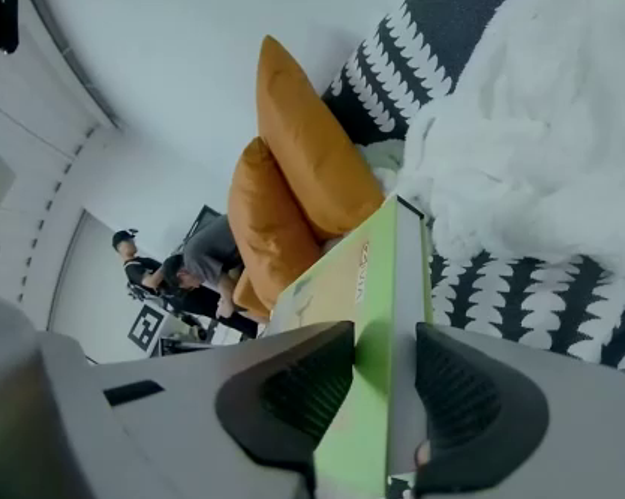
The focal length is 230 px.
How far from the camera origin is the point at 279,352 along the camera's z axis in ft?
0.27

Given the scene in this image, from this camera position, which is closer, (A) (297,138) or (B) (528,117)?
(B) (528,117)

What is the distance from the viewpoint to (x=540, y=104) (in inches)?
4.11

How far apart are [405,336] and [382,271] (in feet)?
0.11

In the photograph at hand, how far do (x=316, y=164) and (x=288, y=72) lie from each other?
17.9cm

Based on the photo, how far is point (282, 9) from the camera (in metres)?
0.33

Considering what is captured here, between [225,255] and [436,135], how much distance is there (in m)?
1.25

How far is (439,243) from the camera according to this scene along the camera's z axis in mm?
283

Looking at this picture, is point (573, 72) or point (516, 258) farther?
point (516, 258)

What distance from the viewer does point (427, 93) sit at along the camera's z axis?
0.25 m

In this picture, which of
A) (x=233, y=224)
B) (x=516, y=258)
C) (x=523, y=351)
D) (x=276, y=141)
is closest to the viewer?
(x=523, y=351)

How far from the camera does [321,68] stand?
421 millimetres

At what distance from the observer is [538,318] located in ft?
0.43

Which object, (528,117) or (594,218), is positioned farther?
(528,117)

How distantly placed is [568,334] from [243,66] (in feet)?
2.83

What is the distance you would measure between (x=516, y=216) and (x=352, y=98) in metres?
0.36

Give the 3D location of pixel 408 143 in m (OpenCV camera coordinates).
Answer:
(0.146, -0.169, 0.310)

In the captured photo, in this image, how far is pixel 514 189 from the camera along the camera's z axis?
0.509 feet

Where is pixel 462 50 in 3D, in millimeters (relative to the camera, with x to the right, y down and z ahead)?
(159, -233, 161)

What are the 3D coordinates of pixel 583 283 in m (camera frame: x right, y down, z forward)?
(0.214, 0.041, 0.102)

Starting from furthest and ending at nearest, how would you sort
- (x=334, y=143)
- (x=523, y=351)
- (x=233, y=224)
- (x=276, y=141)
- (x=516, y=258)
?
(x=233, y=224), (x=276, y=141), (x=334, y=143), (x=516, y=258), (x=523, y=351)

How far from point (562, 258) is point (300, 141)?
1.300 feet

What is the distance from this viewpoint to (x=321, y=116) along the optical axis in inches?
13.76
